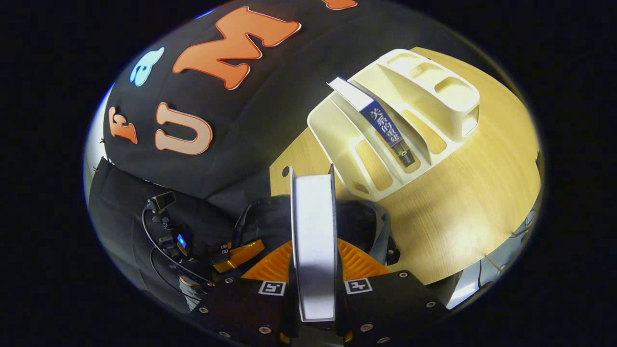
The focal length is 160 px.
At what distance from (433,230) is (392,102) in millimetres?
372

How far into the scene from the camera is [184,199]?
71.0 centimetres

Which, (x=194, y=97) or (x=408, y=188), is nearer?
(x=408, y=188)

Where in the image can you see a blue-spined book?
(385, 127)

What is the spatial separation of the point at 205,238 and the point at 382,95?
1.108 metres

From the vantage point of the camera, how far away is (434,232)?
8.51 inches

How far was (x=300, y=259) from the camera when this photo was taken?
10.5cm

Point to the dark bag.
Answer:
[359, 219]

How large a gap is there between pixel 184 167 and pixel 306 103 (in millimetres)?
712

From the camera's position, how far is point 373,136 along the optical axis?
0.403 m

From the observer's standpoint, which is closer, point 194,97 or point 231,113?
point 194,97

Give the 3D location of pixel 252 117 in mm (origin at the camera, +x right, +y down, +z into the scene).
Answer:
(-225, -271, 544)

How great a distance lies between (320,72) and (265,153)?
0.519 meters

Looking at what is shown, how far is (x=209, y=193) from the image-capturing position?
2.929 ft

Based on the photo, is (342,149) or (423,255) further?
(342,149)

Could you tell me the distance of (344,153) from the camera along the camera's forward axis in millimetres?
404

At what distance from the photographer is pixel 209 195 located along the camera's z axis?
0.899 metres

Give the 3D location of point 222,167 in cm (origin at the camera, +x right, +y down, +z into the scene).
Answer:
(-47.1, -5.9, 74.1)

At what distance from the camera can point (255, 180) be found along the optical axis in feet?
3.111
